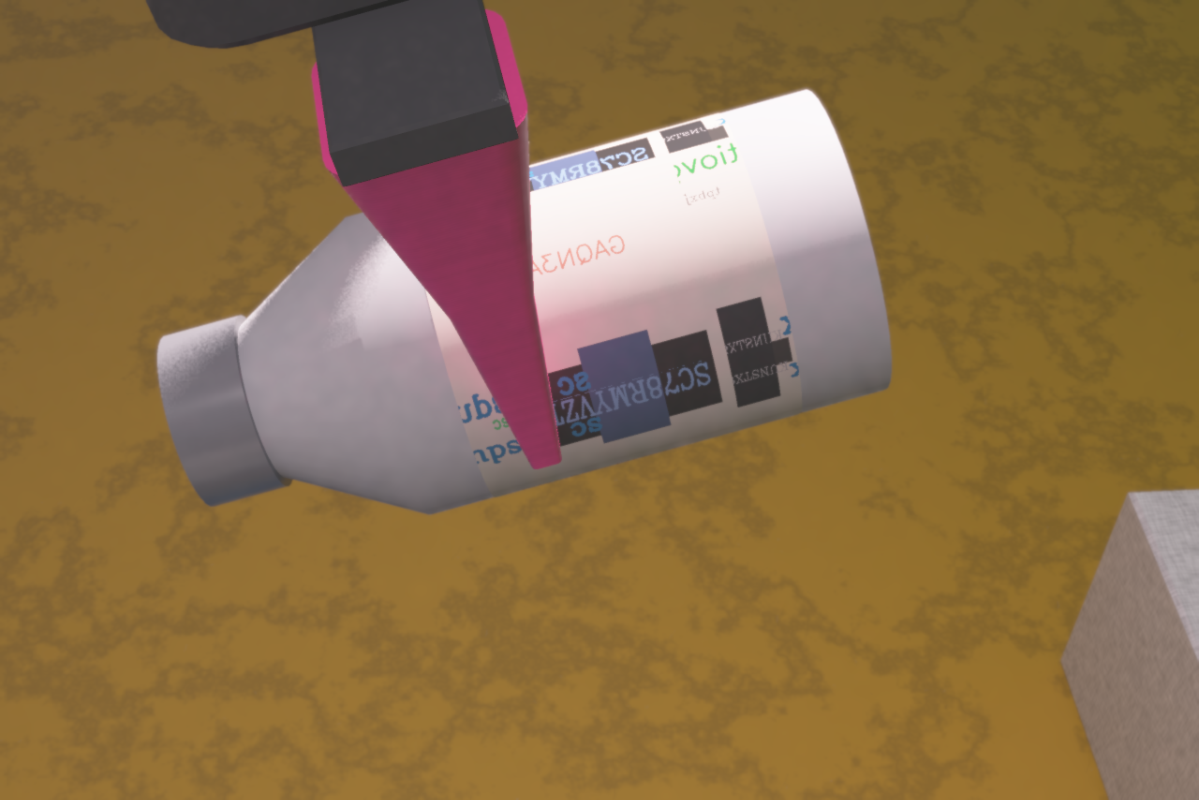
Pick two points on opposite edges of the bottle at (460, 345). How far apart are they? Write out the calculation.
Physical size ≈ 11.5 cm
Edges: (168, 426), (868, 233)
Apparent size = sqrt((868 - 168)^2 + (426 - 233)^2) = 726 px
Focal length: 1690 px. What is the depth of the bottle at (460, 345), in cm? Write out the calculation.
Distance = focal length * physical size / apparent size = 1690 * 11.5 / 726 = 26.8 cm
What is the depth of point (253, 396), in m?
0.272
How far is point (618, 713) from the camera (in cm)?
162.1
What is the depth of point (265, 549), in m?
1.743
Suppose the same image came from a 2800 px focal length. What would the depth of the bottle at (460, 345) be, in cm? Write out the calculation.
Distance = focal length * physical size / apparent size = 2800 * 11.5 / 726 = 44.4 cm
